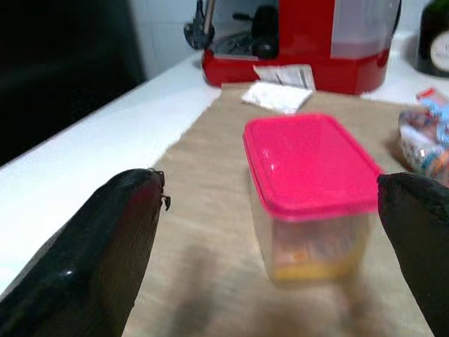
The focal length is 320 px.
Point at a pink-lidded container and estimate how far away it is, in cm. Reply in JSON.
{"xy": [307, 187], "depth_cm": 14.9}
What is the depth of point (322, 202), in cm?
14.0
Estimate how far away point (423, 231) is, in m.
0.076
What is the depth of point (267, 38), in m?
0.437
